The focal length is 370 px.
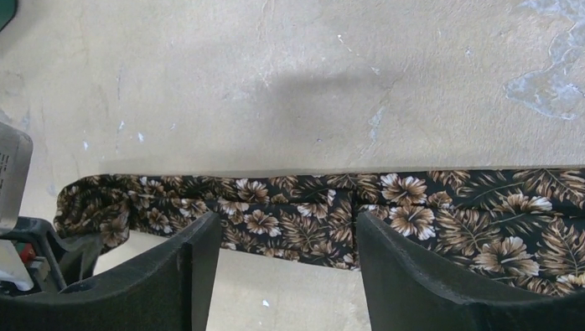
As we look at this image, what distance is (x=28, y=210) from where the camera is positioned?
0.396m

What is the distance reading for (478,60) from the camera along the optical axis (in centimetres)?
17.9

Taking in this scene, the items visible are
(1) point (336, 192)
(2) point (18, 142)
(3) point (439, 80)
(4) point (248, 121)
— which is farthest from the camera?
(4) point (248, 121)

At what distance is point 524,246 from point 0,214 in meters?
0.236

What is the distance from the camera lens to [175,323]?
0.299 ft

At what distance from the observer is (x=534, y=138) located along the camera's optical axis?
176 mm

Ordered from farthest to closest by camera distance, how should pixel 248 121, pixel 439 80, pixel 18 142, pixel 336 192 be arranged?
pixel 248 121 → pixel 336 192 → pixel 439 80 → pixel 18 142

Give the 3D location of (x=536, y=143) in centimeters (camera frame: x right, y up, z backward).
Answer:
(11.8, 1.0, -17.6)

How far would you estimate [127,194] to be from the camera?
299mm

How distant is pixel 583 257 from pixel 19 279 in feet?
0.844

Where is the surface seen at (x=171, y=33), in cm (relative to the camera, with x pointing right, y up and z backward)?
(-8.3, 9.0, -25.3)

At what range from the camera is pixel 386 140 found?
20.7 cm

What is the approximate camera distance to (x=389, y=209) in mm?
208

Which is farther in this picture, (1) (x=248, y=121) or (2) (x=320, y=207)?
(1) (x=248, y=121)

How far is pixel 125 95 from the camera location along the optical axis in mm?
287

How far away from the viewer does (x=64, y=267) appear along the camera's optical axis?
0.708 feet

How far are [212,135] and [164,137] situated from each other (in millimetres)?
46

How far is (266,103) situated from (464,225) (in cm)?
13.6

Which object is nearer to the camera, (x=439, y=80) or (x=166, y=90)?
(x=439, y=80)

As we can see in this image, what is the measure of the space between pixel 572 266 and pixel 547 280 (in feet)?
0.043

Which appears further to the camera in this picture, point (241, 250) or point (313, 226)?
point (241, 250)

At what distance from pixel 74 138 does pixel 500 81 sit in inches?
13.14

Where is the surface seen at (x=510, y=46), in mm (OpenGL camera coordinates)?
(102, 55, -172)
